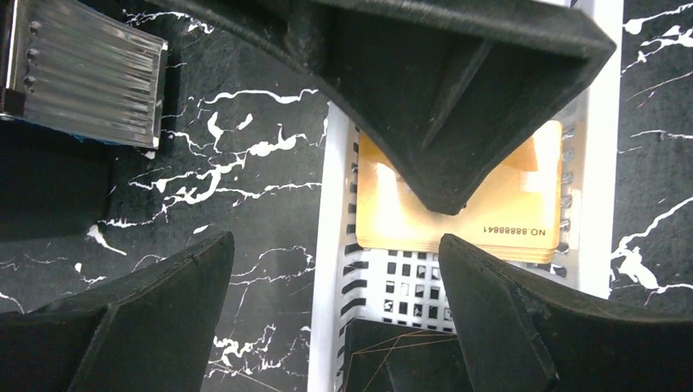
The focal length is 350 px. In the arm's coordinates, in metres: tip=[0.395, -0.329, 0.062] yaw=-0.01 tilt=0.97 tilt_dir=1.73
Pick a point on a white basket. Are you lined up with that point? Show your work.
White basket: at (378, 285)
Spot straight below the gripper: (334, 241)
Gap right in the picture ≈ 0.013 m
Gap up in the picture ≈ -0.024 m
Picture right, in the arm's axes = (cos(yaw), sin(yaw)) = (cos(-0.01), sin(-0.01)) = (1.000, -0.010)
Picture up, in the arm's axes = (-sin(yaw), cos(yaw)) = (0.010, 1.000)
Move = gap right × picture right + gap up × picture up = 0.013 × (1.000, -0.010) + (-0.024) × (0.010, 1.000) = (0.013, -0.024) m
Goal = tip + move = (0.395, -0.329) + (0.013, -0.024) = (0.408, -0.353) m
Distance to move = √(0.013² + (-0.024)²) = 0.027 m
Lined up (within 0.02 m)? 0.027 ≥ 0.02, so no
